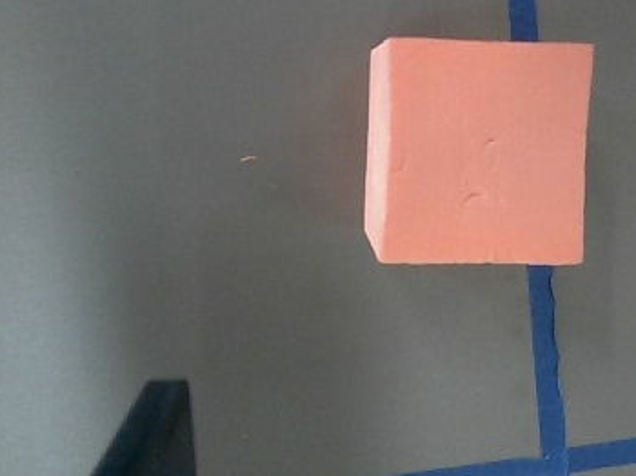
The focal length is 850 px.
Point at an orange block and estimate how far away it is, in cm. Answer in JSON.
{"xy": [475, 122], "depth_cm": 23.5}
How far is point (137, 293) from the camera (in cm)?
29.2
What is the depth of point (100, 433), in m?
0.296
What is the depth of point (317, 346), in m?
0.300
